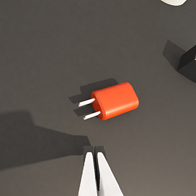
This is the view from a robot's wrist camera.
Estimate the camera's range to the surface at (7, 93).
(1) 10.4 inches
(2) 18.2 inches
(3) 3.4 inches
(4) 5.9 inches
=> 4
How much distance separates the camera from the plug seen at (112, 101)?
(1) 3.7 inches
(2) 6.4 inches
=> 2
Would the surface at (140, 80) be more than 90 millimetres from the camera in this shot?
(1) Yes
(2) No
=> 1
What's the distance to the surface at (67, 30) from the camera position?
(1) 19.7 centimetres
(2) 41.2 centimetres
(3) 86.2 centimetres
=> 1
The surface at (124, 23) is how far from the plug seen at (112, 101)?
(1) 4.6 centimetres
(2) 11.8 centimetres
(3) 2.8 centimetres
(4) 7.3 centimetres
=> 2
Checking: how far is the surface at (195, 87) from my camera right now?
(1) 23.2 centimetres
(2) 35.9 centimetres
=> 1
